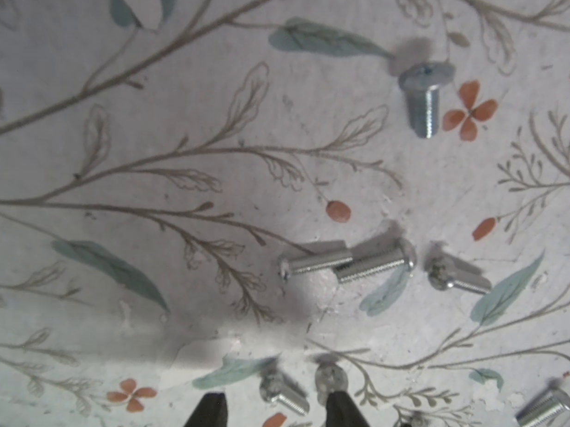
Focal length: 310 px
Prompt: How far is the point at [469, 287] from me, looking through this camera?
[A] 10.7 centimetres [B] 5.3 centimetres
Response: [A] 10.7 centimetres

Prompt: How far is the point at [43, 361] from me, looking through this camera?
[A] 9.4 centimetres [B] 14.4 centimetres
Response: [A] 9.4 centimetres

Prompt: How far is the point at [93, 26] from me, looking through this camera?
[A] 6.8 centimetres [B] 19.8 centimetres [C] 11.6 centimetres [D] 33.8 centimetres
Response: [A] 6.8 centimetres

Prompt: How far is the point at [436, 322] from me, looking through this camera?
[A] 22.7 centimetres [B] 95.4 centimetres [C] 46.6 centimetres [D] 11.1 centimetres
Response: [D] 11.1 centimetres

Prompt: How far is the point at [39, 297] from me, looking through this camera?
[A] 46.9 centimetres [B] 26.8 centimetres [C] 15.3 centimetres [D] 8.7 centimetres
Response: [D] 8.7 centimetres

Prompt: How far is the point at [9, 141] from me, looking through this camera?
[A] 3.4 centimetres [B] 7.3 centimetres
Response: [B] 7.3 centimetres

